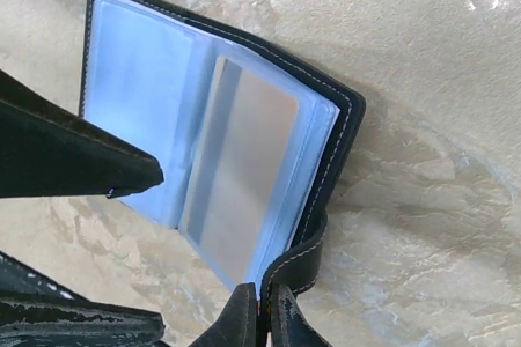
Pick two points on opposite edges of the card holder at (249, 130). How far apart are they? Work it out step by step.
Actual size ≈ 9.7 cm
Opposite edges: (165, 226), (241, 31)
Apparent size = √((241 - 165)² + (226 - 31)²) = 209 px
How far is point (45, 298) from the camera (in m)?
0.106
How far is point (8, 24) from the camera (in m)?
0.247
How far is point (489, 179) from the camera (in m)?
0.167
